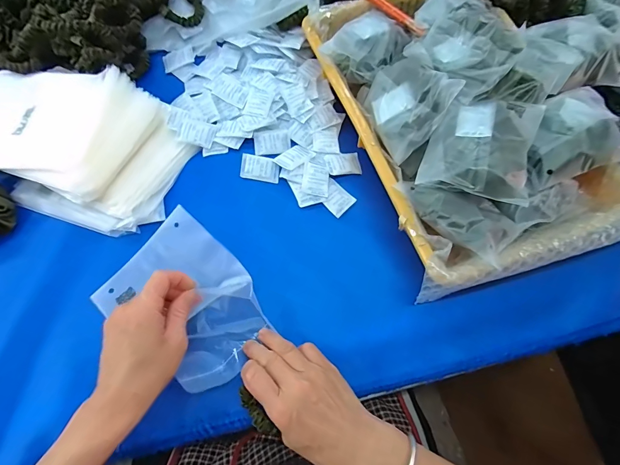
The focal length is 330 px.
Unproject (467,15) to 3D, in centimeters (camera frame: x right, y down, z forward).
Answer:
(17.7, -24.3, 37.3)

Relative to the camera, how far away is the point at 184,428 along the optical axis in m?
0.32

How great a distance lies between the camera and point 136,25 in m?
0.46

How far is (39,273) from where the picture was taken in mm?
374

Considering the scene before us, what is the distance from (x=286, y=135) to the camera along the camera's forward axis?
433mm

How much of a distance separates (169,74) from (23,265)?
0.31 meters

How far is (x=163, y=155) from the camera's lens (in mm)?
410

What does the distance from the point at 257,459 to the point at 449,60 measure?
54.2cm

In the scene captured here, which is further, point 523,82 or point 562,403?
point 562,403

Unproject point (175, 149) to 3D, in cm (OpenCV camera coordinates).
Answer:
(-16.8, -10.3, 41.6)

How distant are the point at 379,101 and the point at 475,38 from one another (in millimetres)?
117

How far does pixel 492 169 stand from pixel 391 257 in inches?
5.29

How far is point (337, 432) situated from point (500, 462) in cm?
78.9

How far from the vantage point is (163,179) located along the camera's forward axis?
0.40m

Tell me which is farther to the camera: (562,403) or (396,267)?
(562,403)

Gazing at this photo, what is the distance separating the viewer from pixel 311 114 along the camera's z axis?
44.5 cm

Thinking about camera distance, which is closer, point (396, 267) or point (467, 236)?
point (467, 236)

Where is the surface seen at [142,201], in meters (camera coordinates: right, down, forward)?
(-0.194, -0.036, 0.386)

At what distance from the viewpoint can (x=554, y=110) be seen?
358mm

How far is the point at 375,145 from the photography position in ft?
1.25

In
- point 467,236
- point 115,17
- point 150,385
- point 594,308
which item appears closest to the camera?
point 150,385

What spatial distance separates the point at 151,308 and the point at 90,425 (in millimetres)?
92

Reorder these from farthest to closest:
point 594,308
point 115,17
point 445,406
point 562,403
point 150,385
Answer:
1. point 445,406
2. point 562,403
3. point 115,17
4. point 594,308
5. point 150,385
